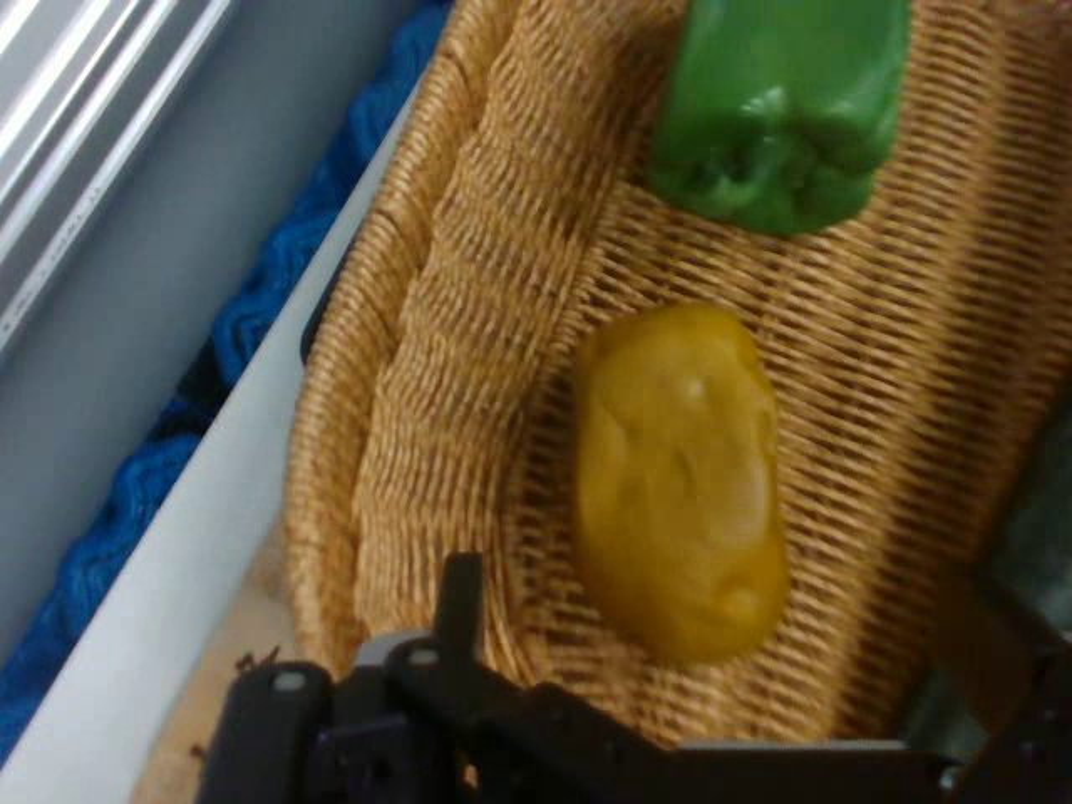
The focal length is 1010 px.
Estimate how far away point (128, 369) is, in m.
0.559
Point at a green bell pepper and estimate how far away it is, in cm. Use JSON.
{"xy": [781, 109], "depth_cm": 26.4}
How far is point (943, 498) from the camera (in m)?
0.289
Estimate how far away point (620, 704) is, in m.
0.278
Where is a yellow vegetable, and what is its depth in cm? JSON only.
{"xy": [680, 476], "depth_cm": 24.6}
